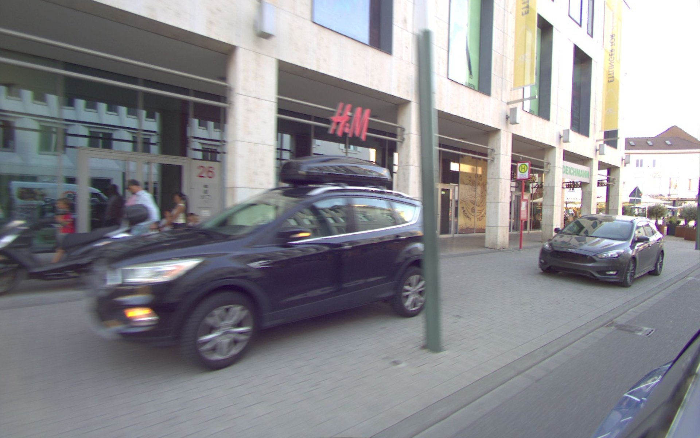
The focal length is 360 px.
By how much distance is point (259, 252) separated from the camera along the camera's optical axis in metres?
3.42

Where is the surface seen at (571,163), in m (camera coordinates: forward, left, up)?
(17.56, -10.99, 2.39)

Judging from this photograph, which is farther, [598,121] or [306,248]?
[598,121]

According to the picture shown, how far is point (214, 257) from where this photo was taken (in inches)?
121

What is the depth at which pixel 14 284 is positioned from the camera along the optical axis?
5.32m

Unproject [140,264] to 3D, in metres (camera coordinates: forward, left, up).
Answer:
(3.05, 1.72, -0.40)

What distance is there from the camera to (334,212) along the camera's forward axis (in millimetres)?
4583

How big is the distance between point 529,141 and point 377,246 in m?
14.1

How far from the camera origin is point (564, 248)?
8.01m

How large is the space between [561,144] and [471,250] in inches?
328

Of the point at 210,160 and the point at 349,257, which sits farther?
the point at 210,160

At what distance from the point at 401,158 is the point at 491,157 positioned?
475 cm

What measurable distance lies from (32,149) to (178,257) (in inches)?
1114

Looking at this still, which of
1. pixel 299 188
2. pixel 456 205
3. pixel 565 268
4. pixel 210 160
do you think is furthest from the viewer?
pixel 456 205

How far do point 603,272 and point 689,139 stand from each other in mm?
71481

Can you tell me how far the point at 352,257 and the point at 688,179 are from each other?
74122 mm

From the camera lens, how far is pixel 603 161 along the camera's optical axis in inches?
849

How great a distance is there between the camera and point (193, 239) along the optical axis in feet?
11.2

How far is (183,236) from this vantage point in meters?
3.58

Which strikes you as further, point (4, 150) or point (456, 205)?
point (4, 150)

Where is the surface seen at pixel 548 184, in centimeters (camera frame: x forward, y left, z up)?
(1660, -930, 135)

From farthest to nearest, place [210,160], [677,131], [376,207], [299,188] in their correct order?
[677,131] → [210,160] → [376,207] → [299,188]

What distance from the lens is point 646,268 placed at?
8.45 meters
